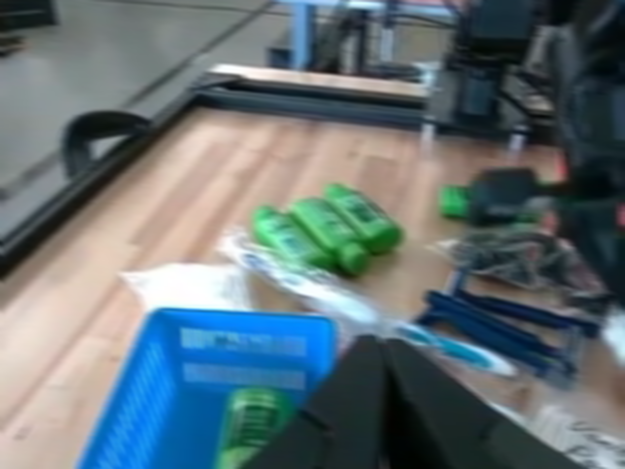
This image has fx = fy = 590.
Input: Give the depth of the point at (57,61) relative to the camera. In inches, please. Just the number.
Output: 166.0
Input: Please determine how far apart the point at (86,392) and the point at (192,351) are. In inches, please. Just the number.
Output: 3.1
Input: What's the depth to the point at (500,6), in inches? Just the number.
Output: 25.4
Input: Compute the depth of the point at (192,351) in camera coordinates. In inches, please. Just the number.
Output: 14.4
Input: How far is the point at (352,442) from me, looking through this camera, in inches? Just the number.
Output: 2.5
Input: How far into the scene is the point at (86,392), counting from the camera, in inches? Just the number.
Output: 15.0
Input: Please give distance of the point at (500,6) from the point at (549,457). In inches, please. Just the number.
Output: 26.3
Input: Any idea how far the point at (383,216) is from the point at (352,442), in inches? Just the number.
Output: 18.6
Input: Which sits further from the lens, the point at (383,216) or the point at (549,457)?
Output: point at (383,216)
